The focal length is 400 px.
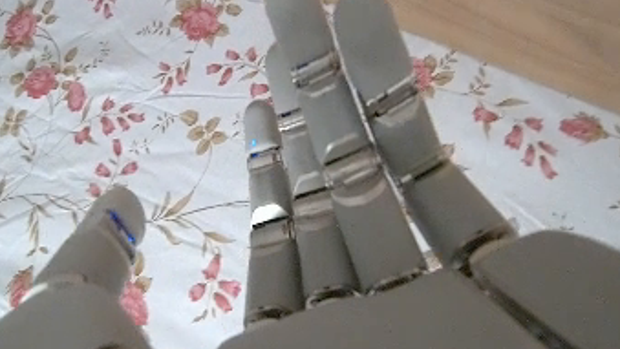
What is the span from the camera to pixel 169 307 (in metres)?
0.426

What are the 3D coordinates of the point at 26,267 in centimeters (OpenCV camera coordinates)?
(-34.9, 10.5, 44.6)

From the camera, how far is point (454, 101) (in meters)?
0.505

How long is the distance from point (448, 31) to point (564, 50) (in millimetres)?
114

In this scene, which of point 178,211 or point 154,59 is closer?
point 178,211

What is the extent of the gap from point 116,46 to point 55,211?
22.7 centimetres

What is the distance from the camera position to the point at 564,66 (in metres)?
0.479

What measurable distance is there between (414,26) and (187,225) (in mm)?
351

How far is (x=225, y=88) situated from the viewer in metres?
0.518

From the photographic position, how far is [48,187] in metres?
0.483

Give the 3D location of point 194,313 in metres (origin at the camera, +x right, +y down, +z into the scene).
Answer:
(-0.128, 0.141, 0.423)

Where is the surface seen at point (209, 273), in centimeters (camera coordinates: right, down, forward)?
(-11.5, 10.3, 43.8)

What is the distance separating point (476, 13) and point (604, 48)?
4.69 inches

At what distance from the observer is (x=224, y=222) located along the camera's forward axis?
45.9cm

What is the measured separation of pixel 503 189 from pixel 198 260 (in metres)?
0.339

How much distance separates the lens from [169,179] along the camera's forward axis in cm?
48.0

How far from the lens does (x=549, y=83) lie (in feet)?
1.652

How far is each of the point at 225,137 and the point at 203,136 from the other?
1.13 inches

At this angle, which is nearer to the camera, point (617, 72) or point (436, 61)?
point (617, 72)

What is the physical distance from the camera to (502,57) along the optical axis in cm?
50.6
